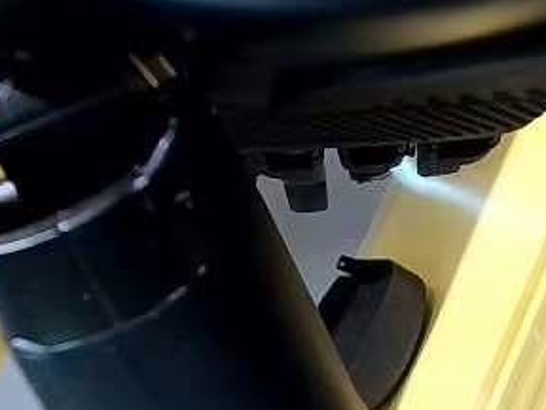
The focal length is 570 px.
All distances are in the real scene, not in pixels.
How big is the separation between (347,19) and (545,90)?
0.095 ft

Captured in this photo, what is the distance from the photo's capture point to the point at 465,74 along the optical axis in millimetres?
63

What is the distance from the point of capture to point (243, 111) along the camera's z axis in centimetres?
6.9

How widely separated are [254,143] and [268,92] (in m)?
0.013

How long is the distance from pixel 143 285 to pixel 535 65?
0.156 ft

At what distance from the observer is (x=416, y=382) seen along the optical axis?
0.373 m

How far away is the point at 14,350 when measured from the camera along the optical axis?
0.063 metres

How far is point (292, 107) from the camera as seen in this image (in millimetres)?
68

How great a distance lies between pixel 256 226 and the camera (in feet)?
0.213

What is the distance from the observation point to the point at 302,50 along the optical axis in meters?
0.058

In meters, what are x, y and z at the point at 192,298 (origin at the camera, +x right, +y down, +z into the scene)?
(-0.008, 0.010, 0.060)

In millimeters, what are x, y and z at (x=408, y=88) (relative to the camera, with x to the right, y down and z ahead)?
(15, -13, 64)

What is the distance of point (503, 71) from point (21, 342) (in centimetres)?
5.9

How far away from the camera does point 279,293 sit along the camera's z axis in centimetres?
6.6

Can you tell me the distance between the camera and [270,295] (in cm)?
6.4

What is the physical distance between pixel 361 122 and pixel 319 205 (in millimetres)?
65

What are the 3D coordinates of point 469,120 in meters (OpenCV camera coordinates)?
(0.025, -0.011, 0.075)

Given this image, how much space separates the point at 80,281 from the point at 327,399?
0.032m
